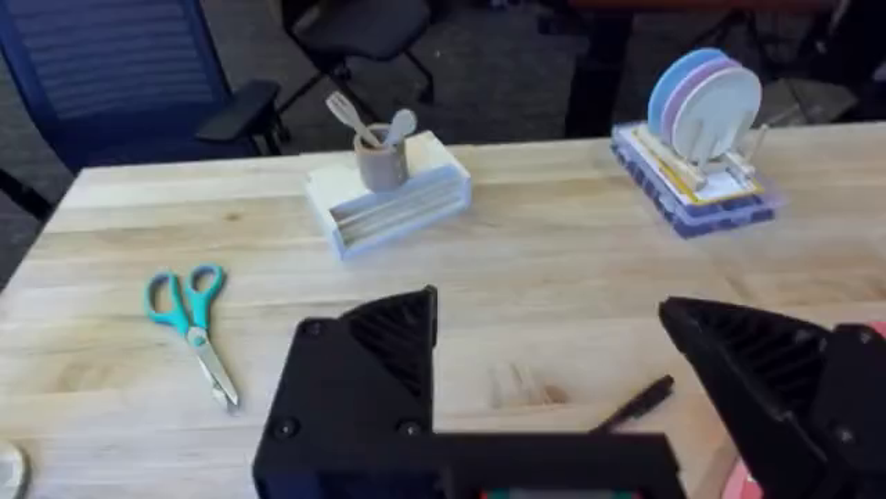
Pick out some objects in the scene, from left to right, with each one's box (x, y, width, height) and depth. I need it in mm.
1. blue mesh chair: [0, 0, 288, 173], 1224 mm
2. teal scissors: [145, 265, 93, 147], 531 mm
3. black office chair: [278, 0, 157, 121], 1853 mm
4. white wooden box: [306, 132, 165, 127], 594 mm
5. beige cup: [353, 123, 55, 70], 589 mm
6. black marker: [590, 376, 84, 56], 467 mm
7. blue plastic container: [612, 123, 172, 115], 584 mm

